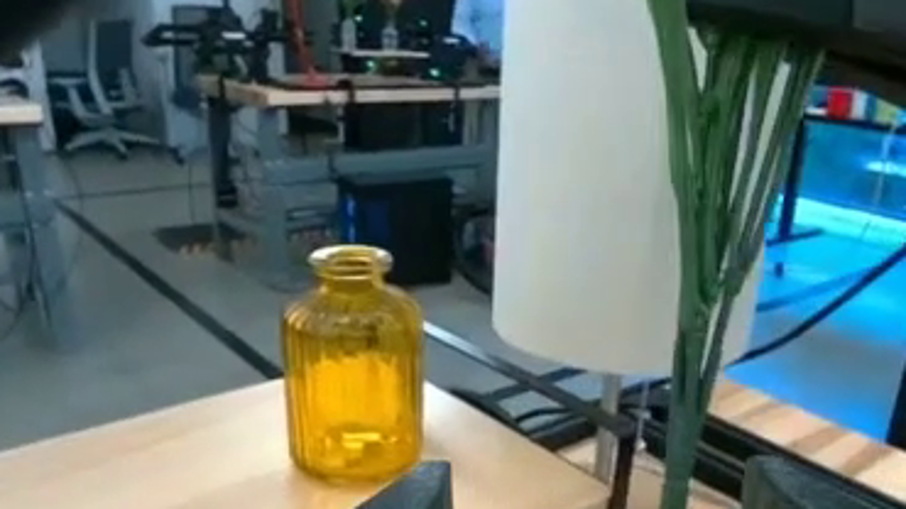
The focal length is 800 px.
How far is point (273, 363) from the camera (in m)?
2.80
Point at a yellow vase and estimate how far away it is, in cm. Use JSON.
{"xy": [348, 368], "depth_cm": 33.1}
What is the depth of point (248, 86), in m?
3.26
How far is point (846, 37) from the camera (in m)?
0.14
